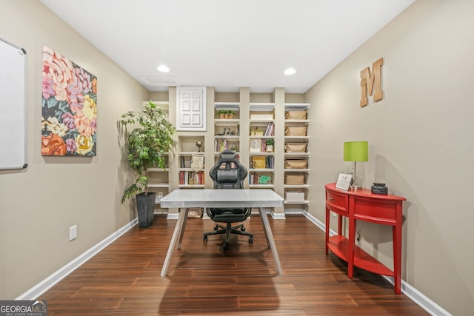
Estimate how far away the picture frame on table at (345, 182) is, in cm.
202.1
